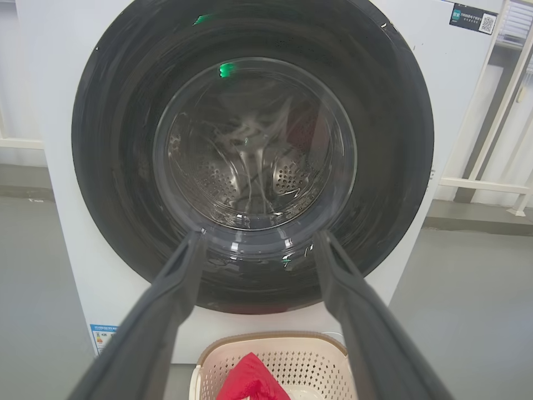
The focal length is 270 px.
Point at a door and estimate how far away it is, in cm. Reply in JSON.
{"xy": [114, 166], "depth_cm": 36.8}
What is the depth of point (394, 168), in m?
0.382
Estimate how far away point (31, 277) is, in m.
0.824
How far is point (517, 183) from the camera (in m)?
1.512
